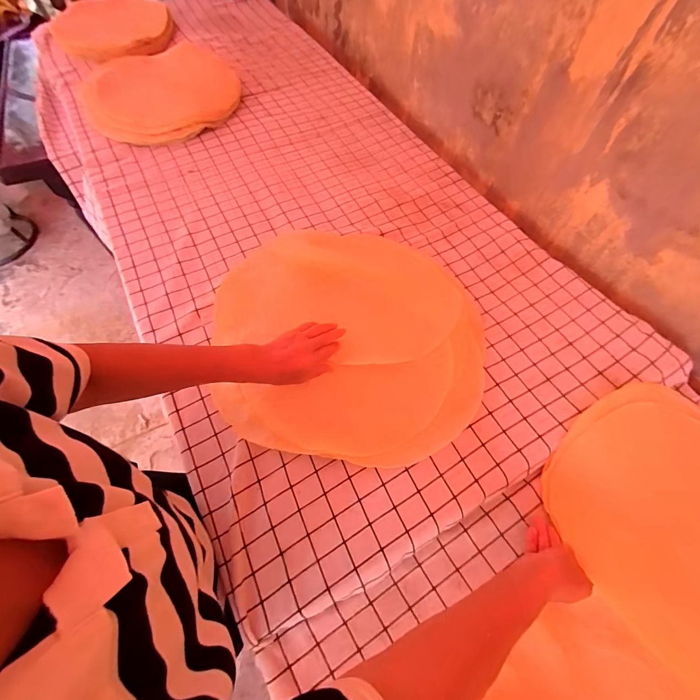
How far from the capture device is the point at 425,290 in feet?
2.008

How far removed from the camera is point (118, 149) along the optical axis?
0.840 meters

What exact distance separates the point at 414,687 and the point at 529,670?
25.2cm

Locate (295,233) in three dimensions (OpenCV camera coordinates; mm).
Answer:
(-111, -236, 674)

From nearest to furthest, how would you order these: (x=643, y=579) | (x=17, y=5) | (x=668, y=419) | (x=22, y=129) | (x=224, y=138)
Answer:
(x=643, y=579), (x=668, y=419), (x=224, y=138), (x=22, y=129), (x=17, y=5)

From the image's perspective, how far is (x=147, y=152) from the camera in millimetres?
840

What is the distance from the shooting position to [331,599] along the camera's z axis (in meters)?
0.434

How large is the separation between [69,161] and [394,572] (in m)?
1.209

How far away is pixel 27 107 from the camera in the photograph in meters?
1.088

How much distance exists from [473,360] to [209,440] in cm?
45.5

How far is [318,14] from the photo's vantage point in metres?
1.232

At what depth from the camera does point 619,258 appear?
668mm

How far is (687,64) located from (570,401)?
0.512 m

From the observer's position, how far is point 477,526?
1.624 ft

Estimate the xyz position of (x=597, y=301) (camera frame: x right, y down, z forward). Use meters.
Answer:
(0.478, -0.094, 0.643)

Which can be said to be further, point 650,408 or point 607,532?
point 650,408

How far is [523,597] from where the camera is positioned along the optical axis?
36.3cm

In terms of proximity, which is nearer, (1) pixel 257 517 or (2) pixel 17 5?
(1) pixel 257 517

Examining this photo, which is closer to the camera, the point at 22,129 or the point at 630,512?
the point at 630,512

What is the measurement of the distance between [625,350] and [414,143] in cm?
70.7

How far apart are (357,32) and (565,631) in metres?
1.565

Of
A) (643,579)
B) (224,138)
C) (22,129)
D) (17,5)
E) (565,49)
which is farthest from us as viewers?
(17,5)

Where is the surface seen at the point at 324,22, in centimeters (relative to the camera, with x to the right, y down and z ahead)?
(-9.3, -121.7, 123.9)
